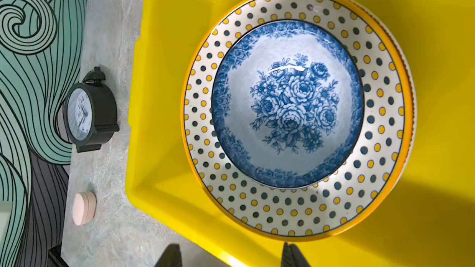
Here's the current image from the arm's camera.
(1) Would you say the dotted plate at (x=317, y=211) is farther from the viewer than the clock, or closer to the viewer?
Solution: closer
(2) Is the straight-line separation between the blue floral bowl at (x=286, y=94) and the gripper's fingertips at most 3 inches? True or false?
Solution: False.
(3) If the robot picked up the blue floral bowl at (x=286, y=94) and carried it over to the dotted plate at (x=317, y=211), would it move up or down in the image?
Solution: down
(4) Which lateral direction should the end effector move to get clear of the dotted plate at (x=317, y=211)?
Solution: left
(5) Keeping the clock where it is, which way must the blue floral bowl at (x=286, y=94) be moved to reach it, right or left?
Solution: left
